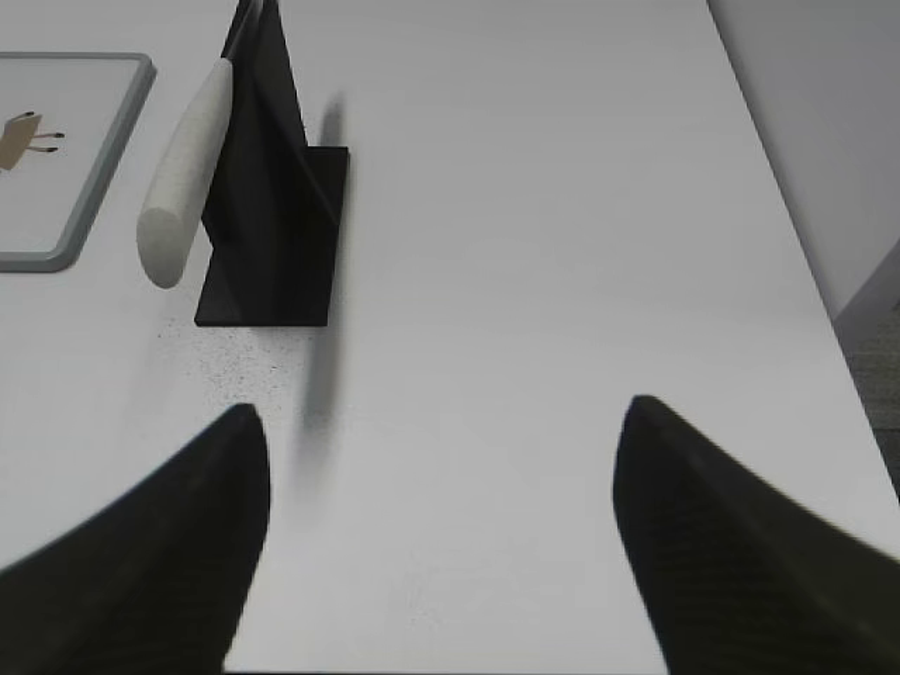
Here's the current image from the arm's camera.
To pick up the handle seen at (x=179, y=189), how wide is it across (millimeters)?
Close to 22 millimeters.
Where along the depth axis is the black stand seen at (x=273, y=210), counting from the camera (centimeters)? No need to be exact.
Around 41 centimeters.
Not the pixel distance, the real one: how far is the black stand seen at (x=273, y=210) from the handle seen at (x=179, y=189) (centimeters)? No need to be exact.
Roughly 13 centimeters in a straight line.
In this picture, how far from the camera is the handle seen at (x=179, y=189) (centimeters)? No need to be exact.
Around 28 centimeters.
